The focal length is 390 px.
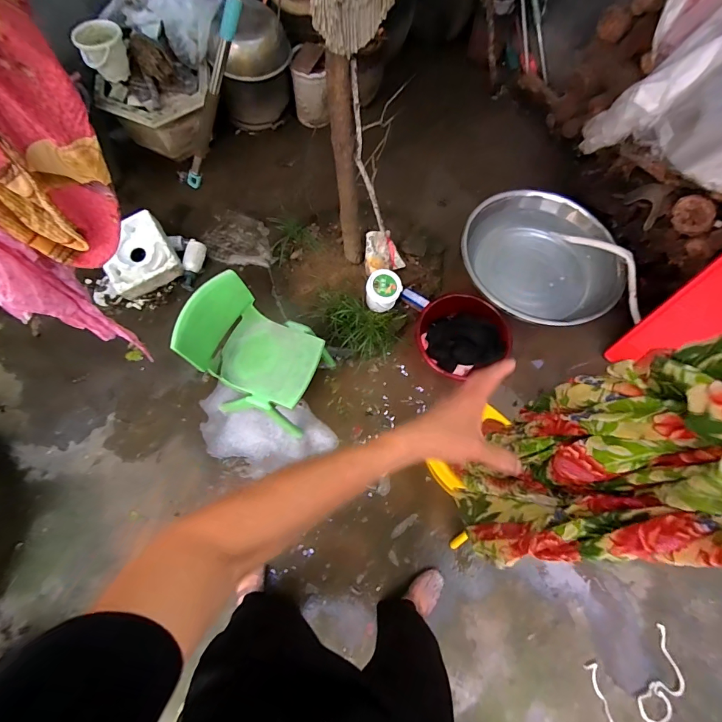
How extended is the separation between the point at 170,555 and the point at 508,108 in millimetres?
2362

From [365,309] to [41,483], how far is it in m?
1.18

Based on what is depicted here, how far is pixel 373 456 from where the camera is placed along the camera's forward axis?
382 millimetres

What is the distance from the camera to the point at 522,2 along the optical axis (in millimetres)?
1743

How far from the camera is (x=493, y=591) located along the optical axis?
125.5 cm

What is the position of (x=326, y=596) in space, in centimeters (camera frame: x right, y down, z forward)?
(-10.2, 70.3, 119.4)

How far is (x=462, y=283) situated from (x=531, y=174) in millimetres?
813

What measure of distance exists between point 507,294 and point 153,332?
1.43 metres

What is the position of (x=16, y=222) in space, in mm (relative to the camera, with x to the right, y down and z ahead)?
(-643, -259, 735)

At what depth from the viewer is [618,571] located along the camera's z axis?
1.25 m

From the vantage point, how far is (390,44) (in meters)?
1.81

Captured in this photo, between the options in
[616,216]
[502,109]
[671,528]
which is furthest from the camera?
[502,109]

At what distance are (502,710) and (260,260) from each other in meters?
1.73

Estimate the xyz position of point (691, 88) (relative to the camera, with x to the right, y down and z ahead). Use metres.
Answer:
(0.973, -0.803, 1.122)

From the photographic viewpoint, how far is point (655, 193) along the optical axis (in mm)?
1337

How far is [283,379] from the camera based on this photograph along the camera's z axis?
3.989 feet

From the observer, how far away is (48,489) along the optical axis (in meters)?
1.25

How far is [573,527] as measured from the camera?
0.40 metres

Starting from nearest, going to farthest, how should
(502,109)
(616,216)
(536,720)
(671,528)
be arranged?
1. (671,528)
2. (536,720)
3. (616,216)
4. (502,109)

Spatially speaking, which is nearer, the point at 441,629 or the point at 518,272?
the point at 441,629

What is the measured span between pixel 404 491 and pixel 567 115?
1.72 meters

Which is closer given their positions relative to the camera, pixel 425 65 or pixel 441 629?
pixel 441 629
